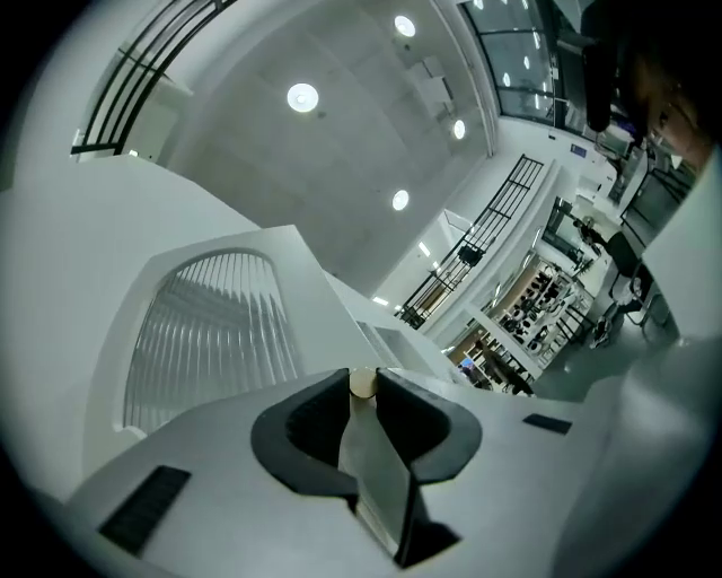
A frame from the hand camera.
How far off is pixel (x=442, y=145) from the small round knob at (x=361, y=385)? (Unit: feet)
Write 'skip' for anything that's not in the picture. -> 25.5 feet.
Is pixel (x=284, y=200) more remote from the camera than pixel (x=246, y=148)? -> Yep.
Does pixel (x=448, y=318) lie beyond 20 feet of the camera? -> Nope.
